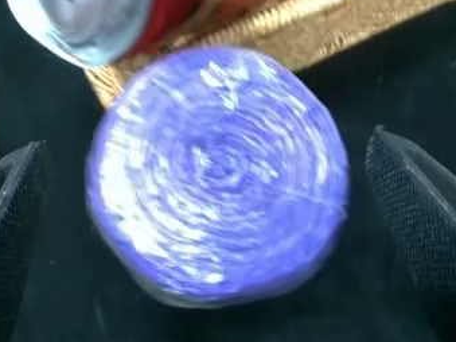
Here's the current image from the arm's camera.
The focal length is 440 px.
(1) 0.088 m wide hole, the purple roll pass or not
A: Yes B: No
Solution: A
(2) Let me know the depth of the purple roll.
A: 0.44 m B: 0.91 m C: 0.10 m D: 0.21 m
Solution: C
